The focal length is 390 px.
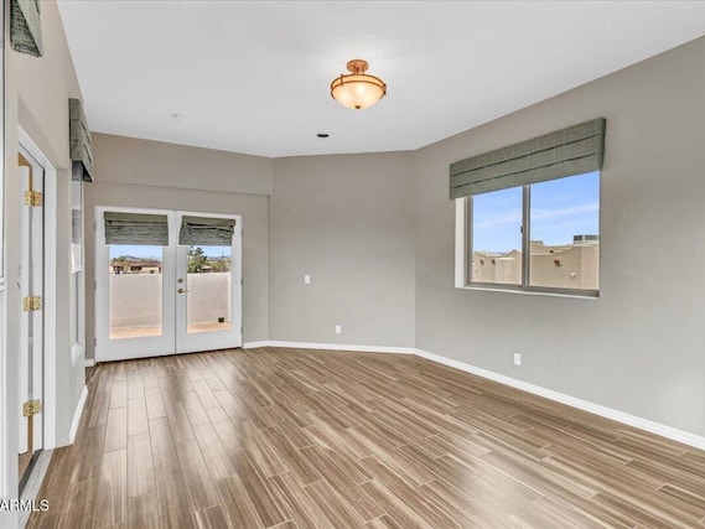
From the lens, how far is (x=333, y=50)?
3000 millimetres

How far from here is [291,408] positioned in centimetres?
356

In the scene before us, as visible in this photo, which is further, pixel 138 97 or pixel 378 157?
pixel 378 157

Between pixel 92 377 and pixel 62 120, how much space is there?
120 inches

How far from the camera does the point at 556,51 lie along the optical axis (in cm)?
299

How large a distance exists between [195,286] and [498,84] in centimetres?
461

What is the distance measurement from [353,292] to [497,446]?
3243 mm

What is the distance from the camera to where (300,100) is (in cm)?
394

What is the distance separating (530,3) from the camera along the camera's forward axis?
96.4 inches

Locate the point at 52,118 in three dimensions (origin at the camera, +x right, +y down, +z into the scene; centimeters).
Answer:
(-187, -91, 242)

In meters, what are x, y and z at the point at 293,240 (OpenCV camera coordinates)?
(-0.91, -0.36, 5.95)

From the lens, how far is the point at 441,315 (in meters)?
5.09

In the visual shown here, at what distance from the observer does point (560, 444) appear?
9.41ft

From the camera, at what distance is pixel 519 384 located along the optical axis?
4.07 metres

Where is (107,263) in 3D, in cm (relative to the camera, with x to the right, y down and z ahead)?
(-322, -2, 509)

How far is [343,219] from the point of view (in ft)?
19.0

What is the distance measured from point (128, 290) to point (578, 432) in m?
5.35

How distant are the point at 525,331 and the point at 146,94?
178 inches

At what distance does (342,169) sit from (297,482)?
174 inches

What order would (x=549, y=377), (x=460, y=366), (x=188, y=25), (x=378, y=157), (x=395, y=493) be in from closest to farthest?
(x=395, y=493) → (x=188, y=25) → (x=549, y=377) → (x=460, y=366) → (x=378, y=157)

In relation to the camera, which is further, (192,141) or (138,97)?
(192,141)

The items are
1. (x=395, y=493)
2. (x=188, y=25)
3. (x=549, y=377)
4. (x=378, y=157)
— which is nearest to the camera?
(x=395, y=493)

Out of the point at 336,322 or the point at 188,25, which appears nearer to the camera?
the point at 188,25
